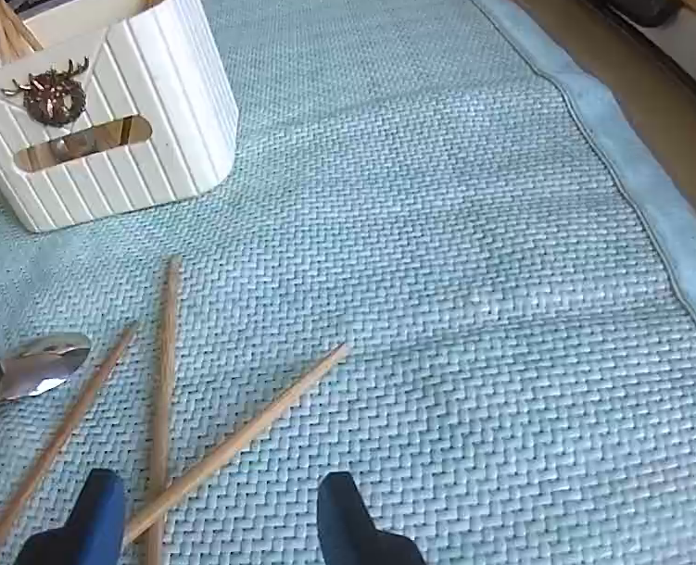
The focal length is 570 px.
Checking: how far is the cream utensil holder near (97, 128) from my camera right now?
About 31.0 centimetres.

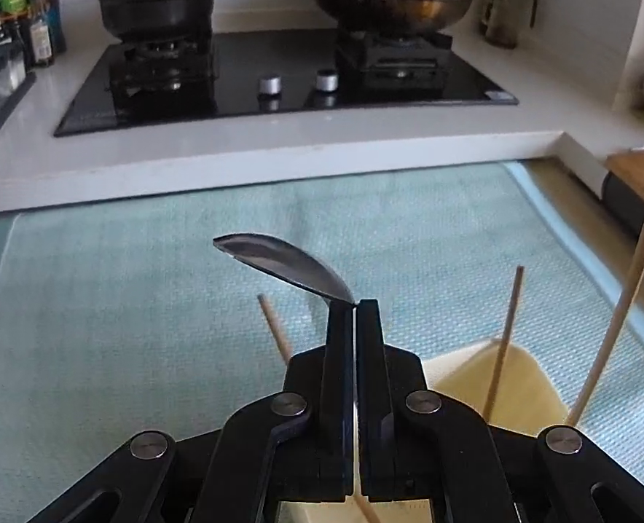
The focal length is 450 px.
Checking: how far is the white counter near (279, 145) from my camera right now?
About 55.6 centimetres.

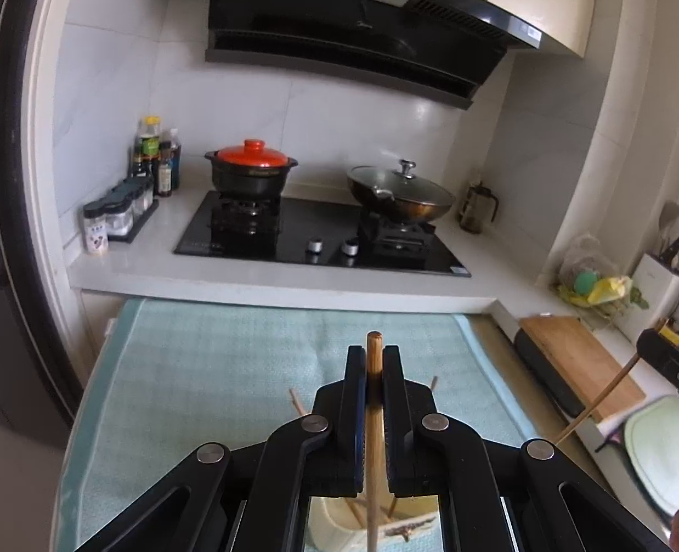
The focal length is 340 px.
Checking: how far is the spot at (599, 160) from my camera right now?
About 72.9 centimetres.

